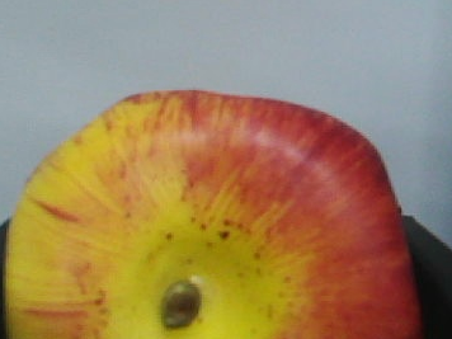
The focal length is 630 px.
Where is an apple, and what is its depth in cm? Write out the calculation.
Position in the image: (210, 263)
Edge pixels: (6, 257), (409, 257)
Span in the image = 409 - 6 = 403 px
Real span ~ 5.8 cm
Depth = focal length * real span / span in the image = 630 * 5.8 / 403 = 9.1 cm
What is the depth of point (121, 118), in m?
0.09
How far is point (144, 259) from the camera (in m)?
0.09
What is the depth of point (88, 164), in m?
0.09
